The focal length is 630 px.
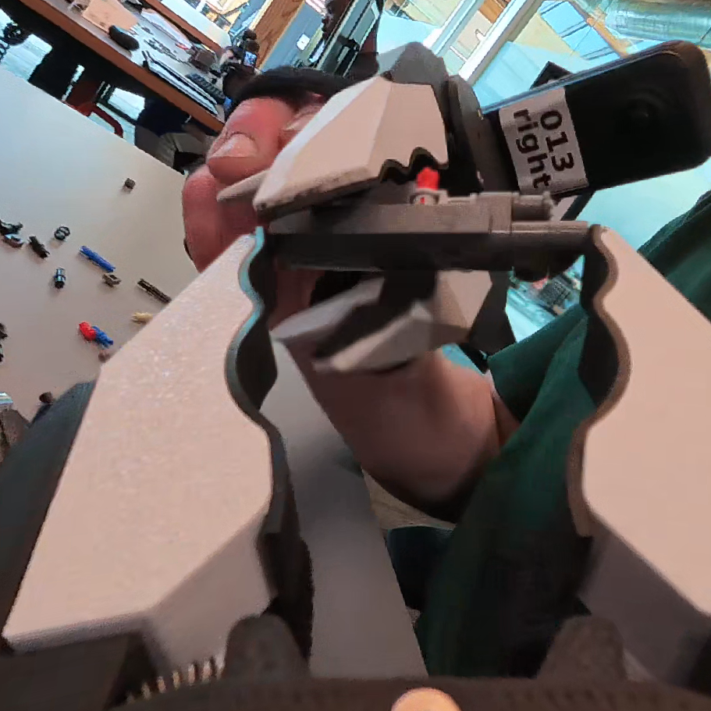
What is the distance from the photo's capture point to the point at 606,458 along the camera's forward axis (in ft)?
0.25

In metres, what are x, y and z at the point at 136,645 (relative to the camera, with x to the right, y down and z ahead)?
(-0.020, 0.027, 0.066)

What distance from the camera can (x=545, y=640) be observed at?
286mm

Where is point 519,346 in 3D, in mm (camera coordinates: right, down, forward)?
(125, -8, 449)

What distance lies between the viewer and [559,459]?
0.34 metres

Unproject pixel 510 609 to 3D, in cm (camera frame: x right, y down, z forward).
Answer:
(7.9, 12.2, 31.2)

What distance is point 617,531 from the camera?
68 millimetres

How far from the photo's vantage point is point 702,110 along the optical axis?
19.5 cm

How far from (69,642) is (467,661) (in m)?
0.29

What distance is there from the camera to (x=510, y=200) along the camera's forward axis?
129 mm

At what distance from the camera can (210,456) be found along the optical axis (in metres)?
0.08

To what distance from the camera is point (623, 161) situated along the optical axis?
0.22m

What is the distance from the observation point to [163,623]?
0.07 metres
